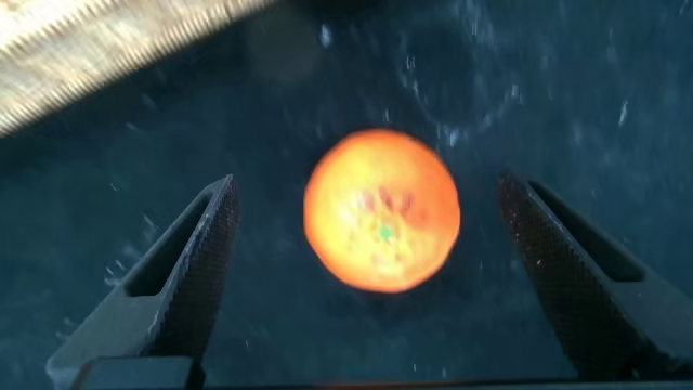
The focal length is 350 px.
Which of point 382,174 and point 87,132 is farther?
point 87,132

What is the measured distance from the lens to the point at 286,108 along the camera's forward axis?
0.639ft

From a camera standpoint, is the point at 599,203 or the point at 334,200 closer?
the point at 334,200

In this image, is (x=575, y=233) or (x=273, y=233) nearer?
(x=575, y=233)

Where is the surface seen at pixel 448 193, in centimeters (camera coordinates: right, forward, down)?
(4.5, 14.5, 0.0)

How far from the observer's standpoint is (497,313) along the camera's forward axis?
22.0 cm

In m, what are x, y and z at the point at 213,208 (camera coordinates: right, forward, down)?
(-0.035, 0.097, 0.004)

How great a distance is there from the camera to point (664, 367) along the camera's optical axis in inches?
2.42

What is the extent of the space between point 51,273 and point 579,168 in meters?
0.318

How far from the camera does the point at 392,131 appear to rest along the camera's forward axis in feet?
0.657

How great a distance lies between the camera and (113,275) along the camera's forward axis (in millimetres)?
202

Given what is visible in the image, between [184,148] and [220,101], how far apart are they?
0.033m

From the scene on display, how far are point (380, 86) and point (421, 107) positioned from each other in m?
0.027

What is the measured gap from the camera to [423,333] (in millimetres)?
219

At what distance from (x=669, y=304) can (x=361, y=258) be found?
9.2cm

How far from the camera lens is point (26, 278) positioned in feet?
0.654

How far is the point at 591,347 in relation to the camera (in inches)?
3.00

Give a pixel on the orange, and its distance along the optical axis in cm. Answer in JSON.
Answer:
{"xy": [381, 211], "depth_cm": 13.5}
